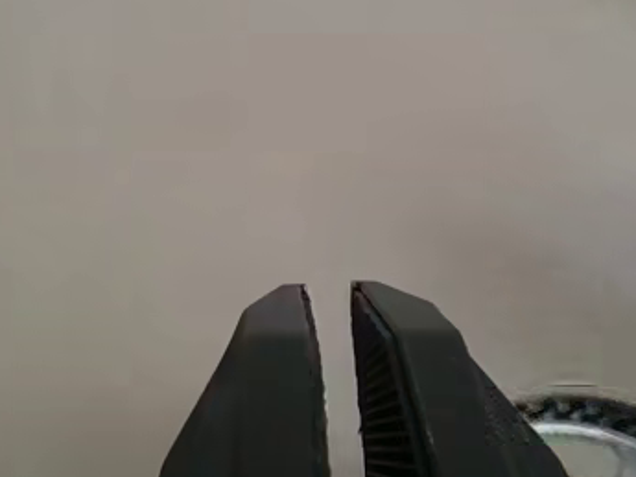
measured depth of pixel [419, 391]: 7.1 cm
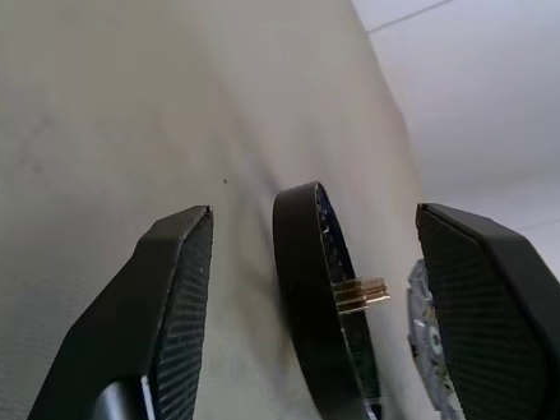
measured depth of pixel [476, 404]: 8.0 cm
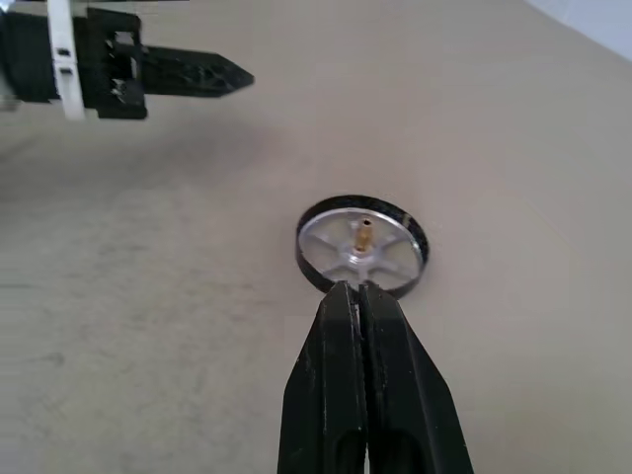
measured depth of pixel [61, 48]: 19.7 cm
